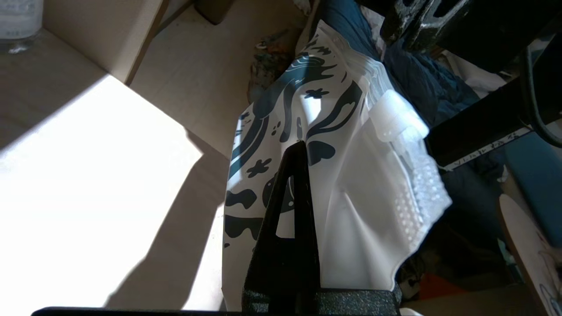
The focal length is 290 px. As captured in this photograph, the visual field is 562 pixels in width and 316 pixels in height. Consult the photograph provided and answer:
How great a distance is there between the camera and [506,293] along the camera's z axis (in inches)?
45.06

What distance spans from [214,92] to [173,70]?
215mm

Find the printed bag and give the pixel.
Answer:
(351, 175)

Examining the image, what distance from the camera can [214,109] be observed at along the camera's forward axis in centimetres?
138.5

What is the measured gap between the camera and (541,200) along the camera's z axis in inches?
70.87

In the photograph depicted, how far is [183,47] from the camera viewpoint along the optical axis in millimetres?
1434

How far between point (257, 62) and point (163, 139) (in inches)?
61.00

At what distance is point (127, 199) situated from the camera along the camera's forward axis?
0.232m

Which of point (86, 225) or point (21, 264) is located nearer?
point (21, 264)

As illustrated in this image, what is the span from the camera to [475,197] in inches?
58.95

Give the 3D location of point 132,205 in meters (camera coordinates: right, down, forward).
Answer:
(-0.124, 0.035, 0.233)

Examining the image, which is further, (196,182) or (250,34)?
(250,34)

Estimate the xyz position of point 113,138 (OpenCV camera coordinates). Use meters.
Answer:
(-0.150, -0.022, 0.248)

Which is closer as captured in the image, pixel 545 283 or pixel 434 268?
pixel 545 283

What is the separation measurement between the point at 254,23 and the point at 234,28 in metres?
0.284

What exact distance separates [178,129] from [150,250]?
0.420ft

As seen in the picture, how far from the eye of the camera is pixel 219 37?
167.6 centimetres

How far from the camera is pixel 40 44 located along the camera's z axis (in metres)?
0.243
